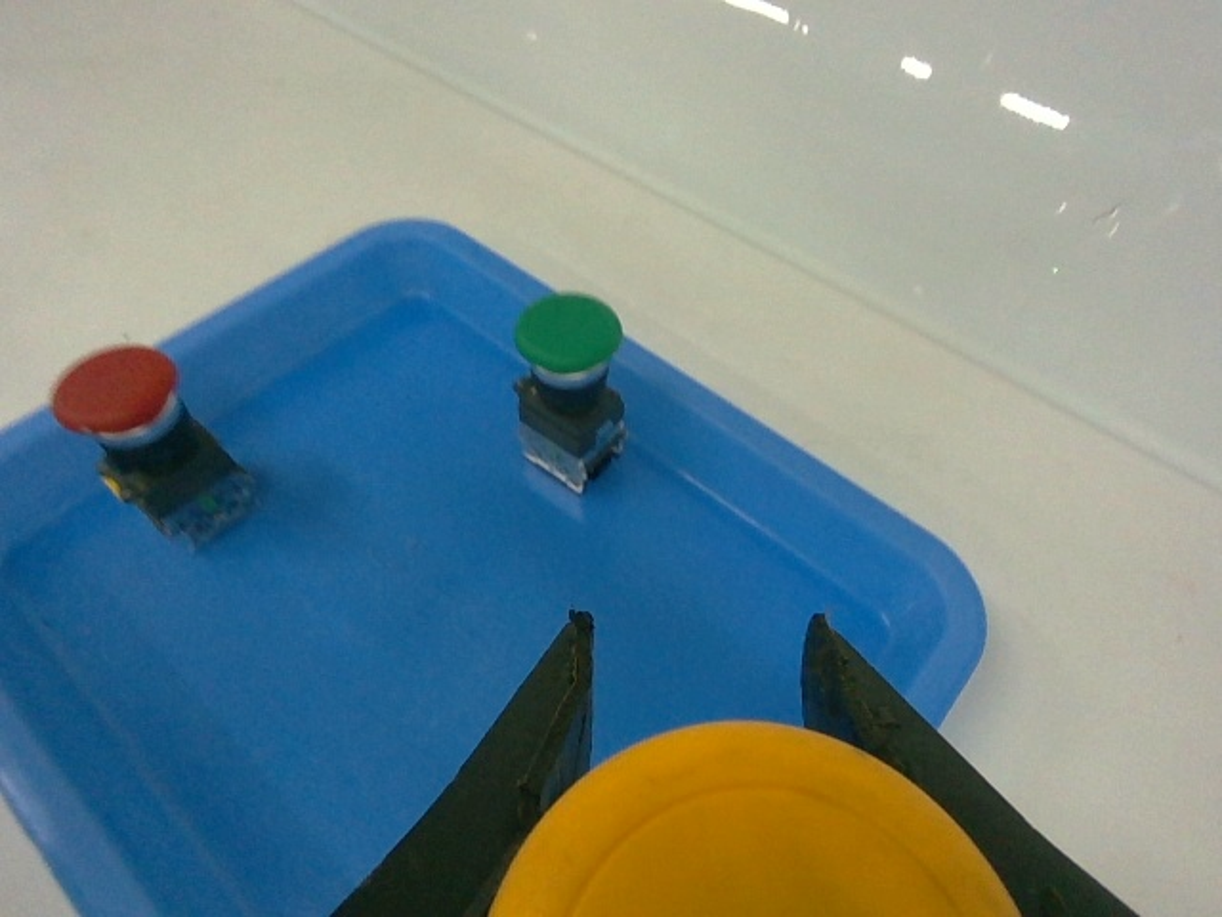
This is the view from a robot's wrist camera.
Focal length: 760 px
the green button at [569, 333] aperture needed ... 3.6 cm
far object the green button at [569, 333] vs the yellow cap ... The green button
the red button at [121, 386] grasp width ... 3.7 cm
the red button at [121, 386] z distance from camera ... 24.5 cm
